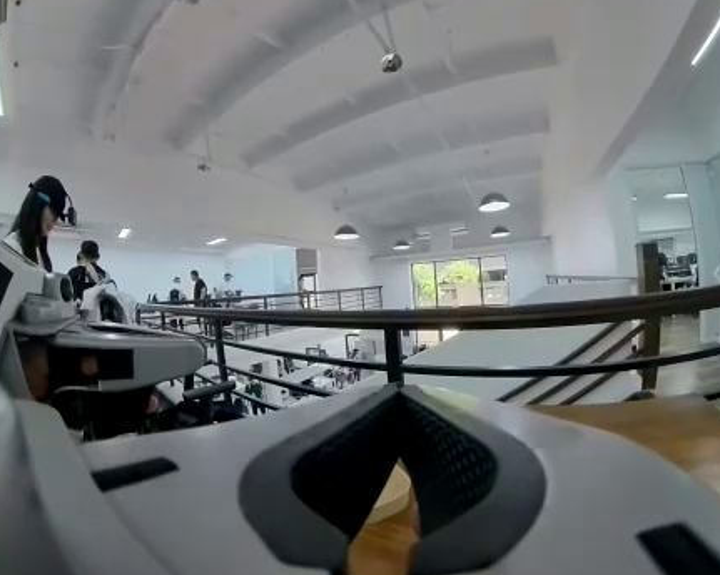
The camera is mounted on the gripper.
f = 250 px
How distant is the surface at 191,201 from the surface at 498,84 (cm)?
616.0
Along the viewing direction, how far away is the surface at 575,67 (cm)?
156.1
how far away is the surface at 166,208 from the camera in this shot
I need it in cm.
459.8
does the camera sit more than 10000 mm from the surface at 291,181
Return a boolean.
false
